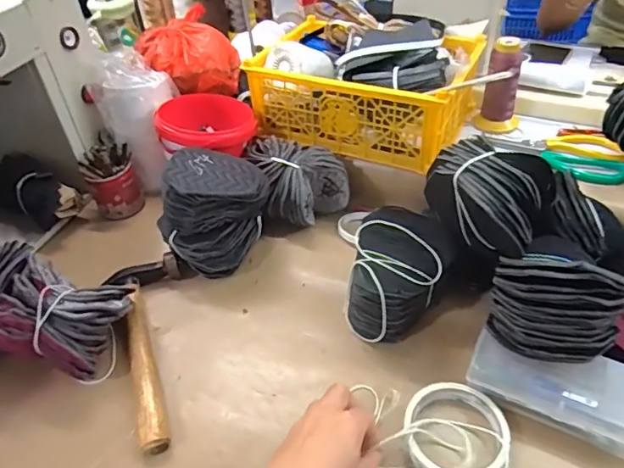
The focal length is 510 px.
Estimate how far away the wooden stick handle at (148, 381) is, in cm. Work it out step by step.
Opposite edges: (133, 294), (156, 455)
True size ≈ 17.0 cm
Size in pixels = √((156 − 133)² + (455 − 294)²) = 163 px
Distance = focal length × true size ÷ size in pixels = 510 × 17.0 ÷ 163 = 53.2 cm
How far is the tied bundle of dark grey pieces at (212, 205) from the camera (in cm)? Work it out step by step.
Opposite edges: (212, 150), (212, 278)
True size ≈ 15.7 cm
Size in pixels = 278 − 150 = 128 px
Distance = focal length × true size ÷ size in pixels = 510 × 15.7 ÷ 128 = 62.6 cm
